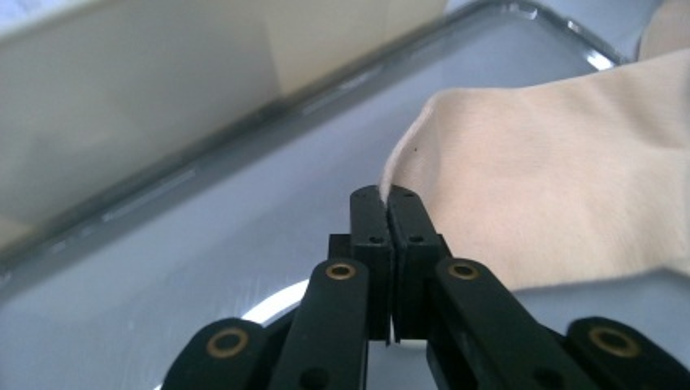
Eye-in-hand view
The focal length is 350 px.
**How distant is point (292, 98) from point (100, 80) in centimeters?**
7.6 centimetres

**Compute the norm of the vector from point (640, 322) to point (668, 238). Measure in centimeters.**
3.0 centimetres

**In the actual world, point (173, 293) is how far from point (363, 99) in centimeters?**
11.6 centimetres

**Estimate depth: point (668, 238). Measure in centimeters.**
11.4 centimetres

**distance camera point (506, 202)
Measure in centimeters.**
12.8 centimetres

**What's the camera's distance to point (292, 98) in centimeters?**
16.3 centimetres

